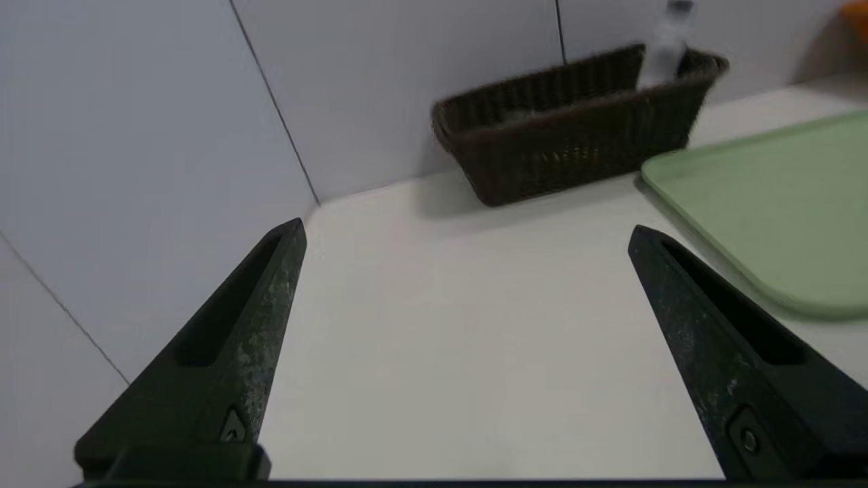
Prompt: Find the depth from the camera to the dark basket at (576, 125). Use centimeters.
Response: 43.0 centimeters.

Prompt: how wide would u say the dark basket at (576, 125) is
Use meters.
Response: 0.254 meters.

